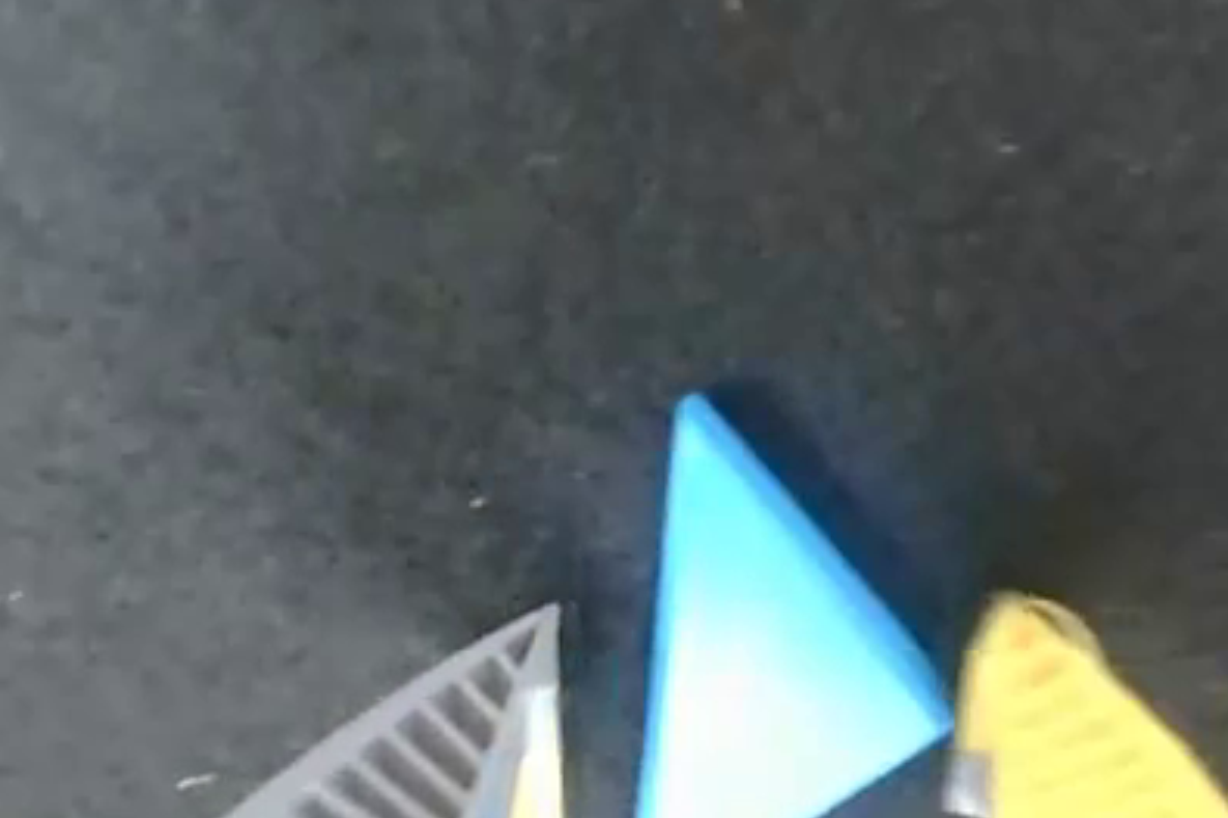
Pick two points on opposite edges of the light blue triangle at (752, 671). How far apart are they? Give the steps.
Real size ≈ 2.4 cm
Endpoints: (651, 662), (939, 689)
Apparent size = √((939 − 651)² + (689 − 662)²) = 289 px
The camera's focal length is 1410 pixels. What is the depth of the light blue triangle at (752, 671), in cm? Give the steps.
Distance = focal length × real size / apparent size = 1410 × 2.4 / 289 = 11.7 cm
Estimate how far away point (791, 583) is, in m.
0.112
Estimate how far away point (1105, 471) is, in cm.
11.0
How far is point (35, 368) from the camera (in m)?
0.110
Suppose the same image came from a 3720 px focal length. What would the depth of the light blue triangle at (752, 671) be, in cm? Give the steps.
Distance = focal length × real size / apparent size = 3720 × 2.4 / 289 = 30.9 cm
